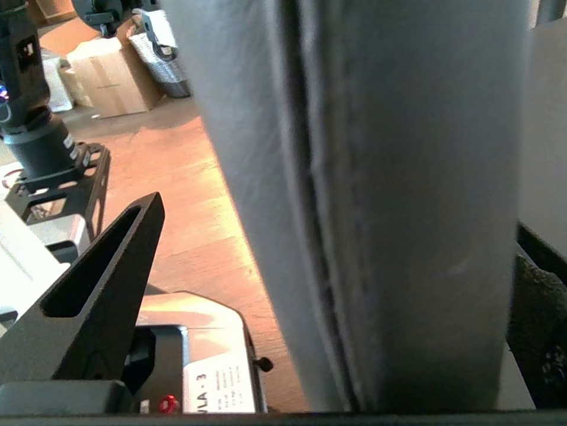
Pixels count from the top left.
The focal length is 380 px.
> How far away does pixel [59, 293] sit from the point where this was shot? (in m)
0.089
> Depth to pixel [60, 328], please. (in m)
0.077
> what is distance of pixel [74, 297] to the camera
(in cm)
9.2
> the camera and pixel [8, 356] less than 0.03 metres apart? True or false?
false
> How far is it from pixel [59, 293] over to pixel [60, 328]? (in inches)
0.6
